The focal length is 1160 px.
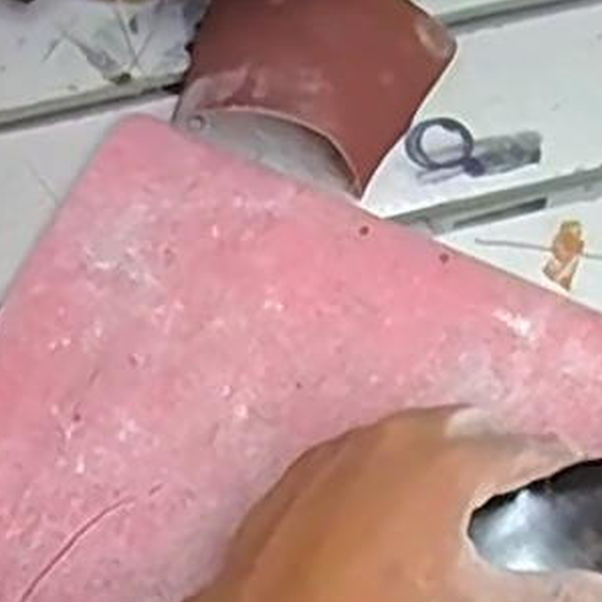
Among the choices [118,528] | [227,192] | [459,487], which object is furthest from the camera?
[227,192]

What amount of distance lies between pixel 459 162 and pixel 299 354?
0.423 feet

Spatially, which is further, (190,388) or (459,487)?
(190,388)

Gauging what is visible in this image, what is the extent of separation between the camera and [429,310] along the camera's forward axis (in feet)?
1.739

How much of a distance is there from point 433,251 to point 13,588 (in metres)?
0.241

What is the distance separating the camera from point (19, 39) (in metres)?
0.589

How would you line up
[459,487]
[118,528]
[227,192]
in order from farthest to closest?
[227,192] > [118,528] > [459,487]

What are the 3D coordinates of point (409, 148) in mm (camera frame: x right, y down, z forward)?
(53, -75, 571)

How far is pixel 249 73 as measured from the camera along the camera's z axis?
53.9 cm

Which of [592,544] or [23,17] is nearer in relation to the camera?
[592,544]

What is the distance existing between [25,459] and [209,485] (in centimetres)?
8.1

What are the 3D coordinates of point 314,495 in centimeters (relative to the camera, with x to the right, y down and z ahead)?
(0.5, 7.4, 43.7)

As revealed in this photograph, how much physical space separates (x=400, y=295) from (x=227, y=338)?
82 millimetres

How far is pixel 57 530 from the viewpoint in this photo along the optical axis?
49.5 cm

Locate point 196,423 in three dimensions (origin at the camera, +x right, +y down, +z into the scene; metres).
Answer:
(-0.046, 0.054, 0.512)

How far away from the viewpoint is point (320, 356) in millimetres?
521

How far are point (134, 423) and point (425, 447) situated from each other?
0.473ft

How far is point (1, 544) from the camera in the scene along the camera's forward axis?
1.615 feet

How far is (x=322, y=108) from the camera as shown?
1.753 feet

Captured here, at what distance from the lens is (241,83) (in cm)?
53.8

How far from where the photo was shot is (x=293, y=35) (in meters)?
0.549
